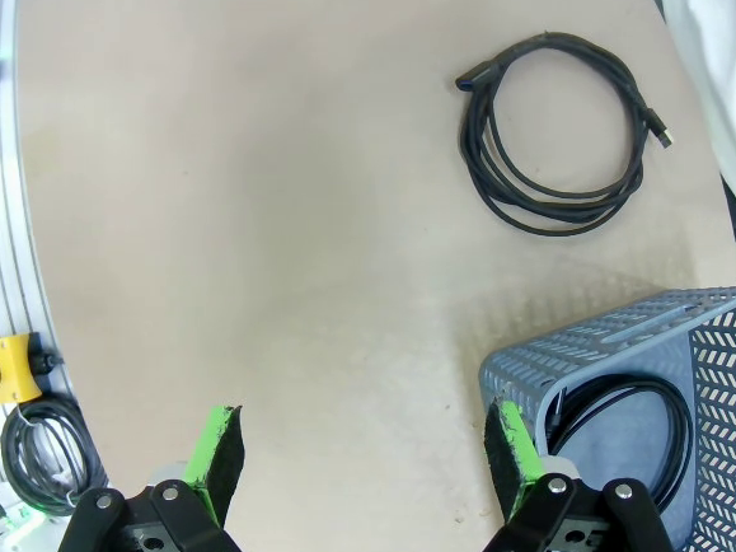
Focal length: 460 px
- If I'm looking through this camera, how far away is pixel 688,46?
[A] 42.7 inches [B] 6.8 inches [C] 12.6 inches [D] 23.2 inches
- [C]
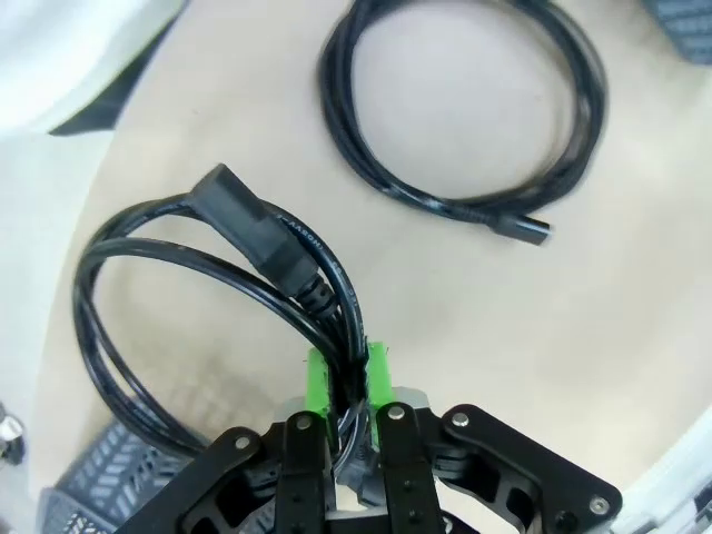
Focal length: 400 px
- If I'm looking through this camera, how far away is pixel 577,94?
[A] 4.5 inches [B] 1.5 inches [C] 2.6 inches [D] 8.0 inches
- [D]
